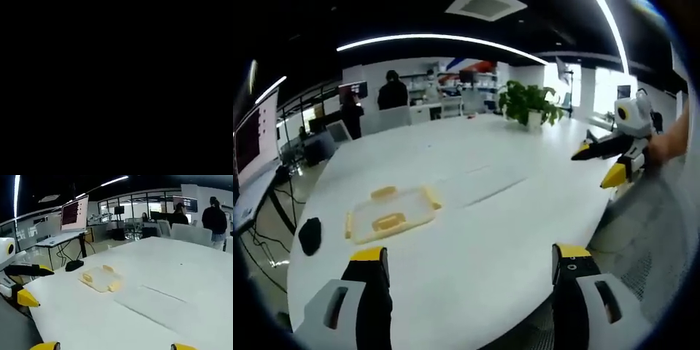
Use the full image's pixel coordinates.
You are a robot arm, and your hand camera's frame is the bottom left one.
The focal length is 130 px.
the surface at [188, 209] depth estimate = 2.39 metres
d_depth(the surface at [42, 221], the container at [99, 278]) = 4.09 metres
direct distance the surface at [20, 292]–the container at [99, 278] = 0.30 metres
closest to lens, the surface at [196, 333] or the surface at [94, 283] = The surface at [196, 333]
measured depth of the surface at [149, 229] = 3.87 metres
